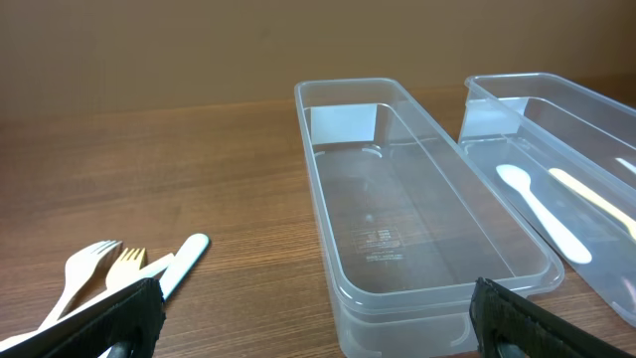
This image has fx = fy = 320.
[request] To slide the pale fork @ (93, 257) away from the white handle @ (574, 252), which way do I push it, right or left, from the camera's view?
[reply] left
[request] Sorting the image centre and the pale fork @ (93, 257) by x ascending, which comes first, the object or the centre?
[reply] the object
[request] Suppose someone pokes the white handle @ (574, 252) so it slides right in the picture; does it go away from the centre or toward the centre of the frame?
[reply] away from the centre
